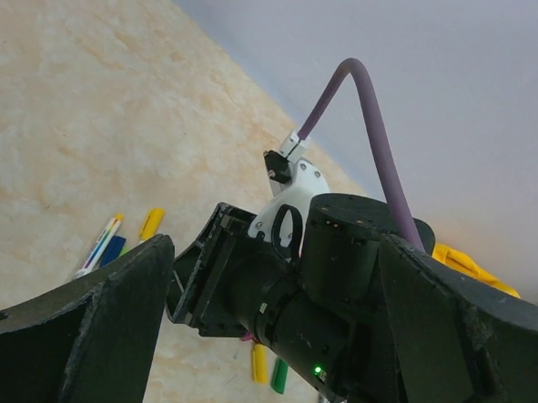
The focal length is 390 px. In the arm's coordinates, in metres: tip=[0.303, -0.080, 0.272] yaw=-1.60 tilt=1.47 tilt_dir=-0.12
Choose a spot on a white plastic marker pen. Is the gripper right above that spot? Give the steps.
White plastic marker pen: at (93, 257)
Spot straight below the gripper: (51, 344)
Gap right in the image ≈ 0.010 m
Gap up in the image ≈ 0.073 m
Image right, in the arm's axes = (cos(yaw), sin(yaw)) = (cos(-1.60), sin(-1.60)) = (-0.029, -1.000)
Image up, in the arm's axes = (-sin(yaw), cos(yaw)) = (1.000, -0.029)
Move = gap right * image right + gap up * image up = 0.010 * (-0.029, -1.000) + 0.073 * (1.000, -0.029) = (0.073, -0.012) m
New position = tip + move = (0.303, -0.080) + (0.073, -0.012) = (0.376, -0.092) m
Length of the move = sqrt(0.073^2 + (-0.012)^2) = 0.074 m
Lined up (within 0.02 m)? 0.074 >= 0.02, so no
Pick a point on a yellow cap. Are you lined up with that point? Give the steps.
Yellow cap: at (154, 216)
Spot straight below the gripper: (51, 344)
Gap right in the image ≈ 0.059 m
Gap up in the image ≈ 0.134 m
Image right, in the arm's axes = (cos(yaw), sin(yaw)) = (cos(-1.60), sin(-1.60)) = (-0.029, -1.000)
Image up, in the arm's axes = (-sin(yaw), cos(yaw)) = (1.000, -0.029)
Move = gap right * image right + gap up * image up = 0.059 * (-0.029, -1.000) + 0.134 * (1.000, -0.029) = (0.132, -0.063) m
New position = tip + move = (0.303, -0.080) + (0.132, -0.063) = (0.435, -0.143) m
Length of the move = sqrt(0.132^2 + (-0.063)^2) = 0.146 m
Lined up (within 0.02 m)? 0.146 >= 0.02, so no
